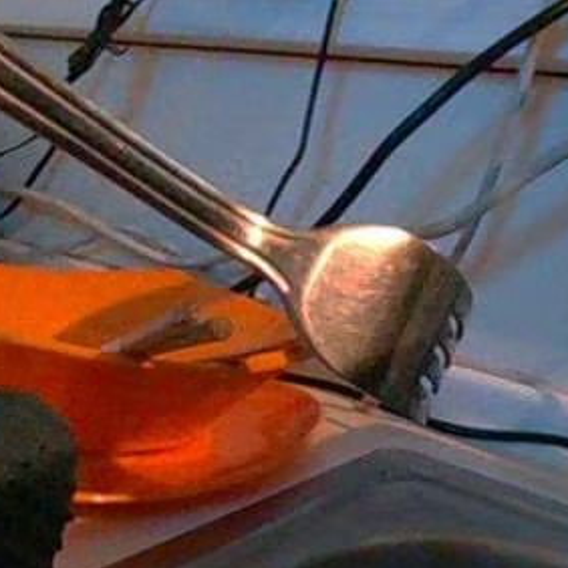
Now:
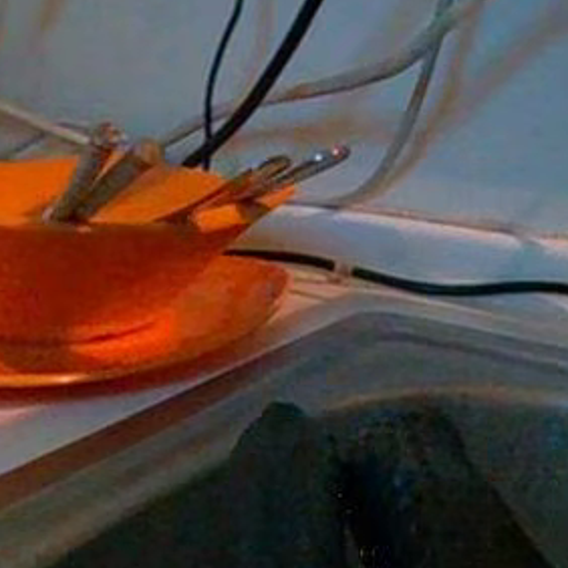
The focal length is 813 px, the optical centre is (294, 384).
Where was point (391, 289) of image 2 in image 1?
[414, 424]
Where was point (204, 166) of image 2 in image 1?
[250, 293]
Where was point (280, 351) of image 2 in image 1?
[307, 483]
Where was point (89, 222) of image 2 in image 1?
[150, 359]
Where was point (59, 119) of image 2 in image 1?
[119, 225]
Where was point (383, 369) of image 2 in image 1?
[401, 511]
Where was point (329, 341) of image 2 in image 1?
[352, 476]
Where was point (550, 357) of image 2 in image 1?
[559, 515]
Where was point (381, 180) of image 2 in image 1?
hidden
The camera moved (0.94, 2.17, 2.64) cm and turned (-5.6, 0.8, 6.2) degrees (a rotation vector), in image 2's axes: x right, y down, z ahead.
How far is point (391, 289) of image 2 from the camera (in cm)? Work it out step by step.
In image 1: (414, 424)
Lens distortion: small
Corrected for the turn = (414, 424) rotated by (5.6, -0.8, -6.2) degrees = (402, 332)
Shift in y = 332 - 289 = 43 px
Pixels from centre = 332 - 384 = -52 px
Depth = (focal length * move down - pixels from centre * move ahead) / shift = (813 * 2.17 - (-52) * 2.64) / 43 = (1764.21 - (-137.28)) / 43 = 1901.49 / 43 = 44.2 cm
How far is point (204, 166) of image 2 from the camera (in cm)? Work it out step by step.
In image 1: (250, 293)
Lens distortion: small
Corrected for the turn = (250, 293) rotated by (5.6, -0.8, -6.2) degrees = (224, 217)
Shift in y = 217 - 166 = 51 px
Pixels from centre = 217 - 384 = -167 px
Depth = (focal length * move down - pixels from centre * move ahead) / shift = (813 * 2.17 - (-167) * 2.64) / 51 = (1764.21 - (-440.88)) / 51 = 2205.09 / 51 = 43.2 cm
